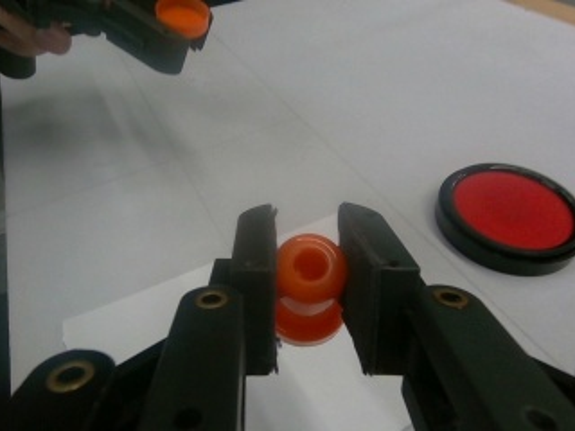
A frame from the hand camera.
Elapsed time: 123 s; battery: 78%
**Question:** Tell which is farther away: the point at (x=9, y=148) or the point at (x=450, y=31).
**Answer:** point at (x=450, y=31)

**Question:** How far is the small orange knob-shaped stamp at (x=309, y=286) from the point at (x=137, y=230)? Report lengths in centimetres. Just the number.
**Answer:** 16.1

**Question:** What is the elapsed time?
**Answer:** The elapsed time is 123 s.

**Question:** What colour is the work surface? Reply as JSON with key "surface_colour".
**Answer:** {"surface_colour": "white"}

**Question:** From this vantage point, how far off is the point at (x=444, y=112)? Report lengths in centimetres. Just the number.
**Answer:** 28.4

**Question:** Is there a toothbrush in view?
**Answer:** No, there is no toothbrush in view.

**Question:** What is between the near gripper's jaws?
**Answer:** An orange knob-shaped object

